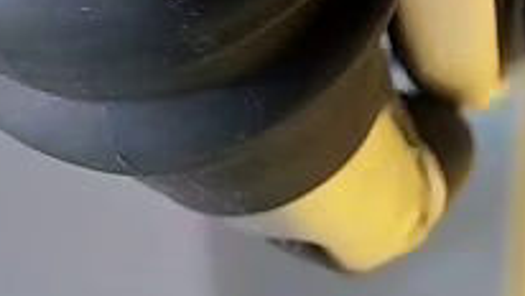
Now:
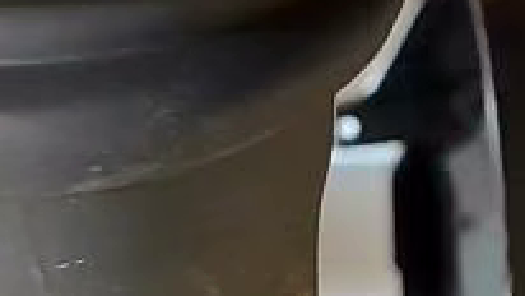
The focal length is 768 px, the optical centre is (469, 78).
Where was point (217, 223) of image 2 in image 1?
on the gripper
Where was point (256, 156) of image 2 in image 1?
on the gripper
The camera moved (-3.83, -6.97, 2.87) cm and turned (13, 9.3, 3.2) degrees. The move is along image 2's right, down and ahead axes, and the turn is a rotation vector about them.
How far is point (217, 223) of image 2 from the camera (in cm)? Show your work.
Match in image 1: it moves with the camera, so can't triangulate
Depth by eye ≈ 6.8 cm
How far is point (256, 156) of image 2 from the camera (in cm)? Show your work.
Match in image 1: it moves with the camera, so can't triangulate
Depth by eye ≈ 6.6 cm
